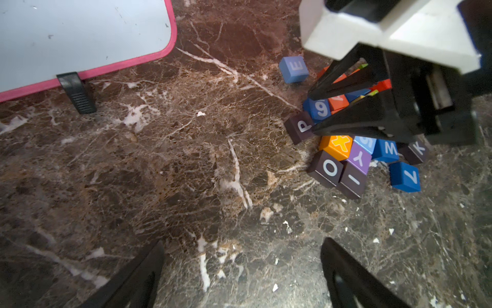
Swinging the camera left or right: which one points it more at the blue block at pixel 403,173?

right

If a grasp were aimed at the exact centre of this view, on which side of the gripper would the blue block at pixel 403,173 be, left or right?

right

